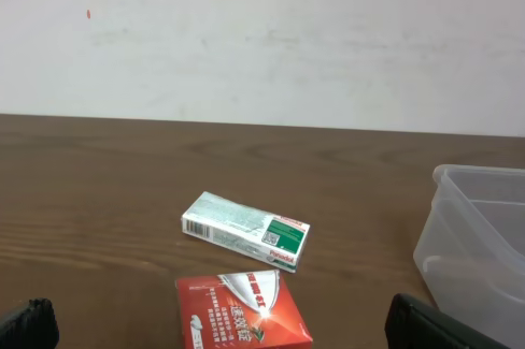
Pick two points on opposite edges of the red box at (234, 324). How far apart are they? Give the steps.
Real span ≈ 8.3 cm
Endpoints: (183, 331), (300, 317)
Span in the image = sqrt((300 - 183)^2 + (331 - 317)^2) = 118 px
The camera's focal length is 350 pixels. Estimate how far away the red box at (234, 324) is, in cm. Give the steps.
Depth = focal length * real span / span in the image = 350 * 8.3 / 118 = 24.6 cm
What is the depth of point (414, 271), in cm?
33.5
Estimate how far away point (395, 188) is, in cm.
45.8
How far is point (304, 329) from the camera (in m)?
0.239
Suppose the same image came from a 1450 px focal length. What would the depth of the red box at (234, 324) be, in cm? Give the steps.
Depth = focal length * real span / span in the image = 1450 * 8.3 / 118 = 102.0 cm
